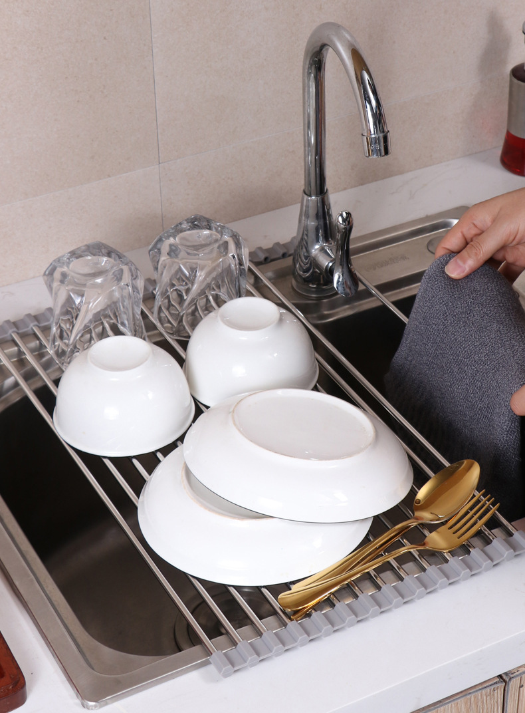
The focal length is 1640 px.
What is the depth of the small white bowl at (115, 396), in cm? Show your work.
Endpoints: (55, 404), (194, 404)
True size ≈ 11.0 cm
Size in the image = 194 - 55 = 139 px
Distance = focal length × true size / size in the image = 1640 × 11.0 / 139 = 129.8 cm
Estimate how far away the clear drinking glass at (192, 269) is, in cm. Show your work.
Endpoints: (189, 217), (189, 338)
True size ≈ 10.8 cm
Size in the image = 338 - 217 = 121 px
Distance = focal length × true size / size in the image = 1640 × 10.8 / 121 = 146.4 cm
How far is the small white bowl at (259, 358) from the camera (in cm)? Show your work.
Endpoints: (184, 366), (318, 366)
True size ≈ 10.9 cm
Size in the image = 318 - 184 = 134 px
Distance = focal length × true size / size in the image = 1640 × 10.9 / 134 = 133.4 cm
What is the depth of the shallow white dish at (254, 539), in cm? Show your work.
Endpoints: (148, 479), (347, 555)
True size ≈ 15.6 cm
Size in the image = √((347 - 148)² + (555 - 479)²) = 213 px
Distance = focal length × true size / size in the image = 1640 × 15.6 / 213 = 120.1 cm
